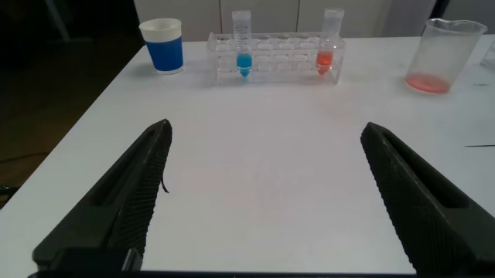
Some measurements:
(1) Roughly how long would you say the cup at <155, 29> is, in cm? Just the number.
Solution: 10.7
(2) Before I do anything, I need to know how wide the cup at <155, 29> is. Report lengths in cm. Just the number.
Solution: 6.4
